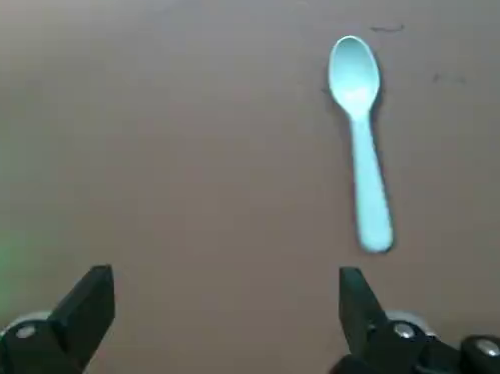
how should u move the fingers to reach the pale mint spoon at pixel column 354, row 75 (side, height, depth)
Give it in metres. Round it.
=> Right 0.08 m, then up 0.08 m, then forward 0.12 m
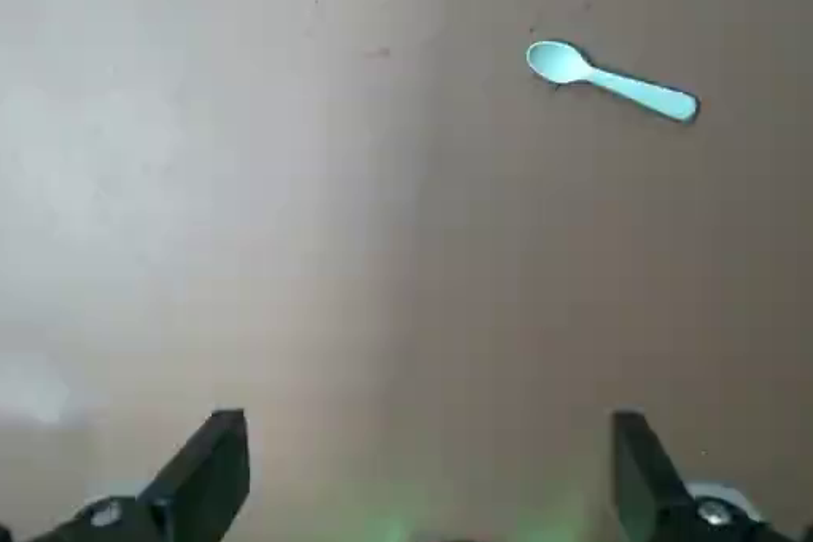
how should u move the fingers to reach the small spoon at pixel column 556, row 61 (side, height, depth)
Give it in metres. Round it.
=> Right 0.08 m, then up 0.13 m, then forward 0.40 m
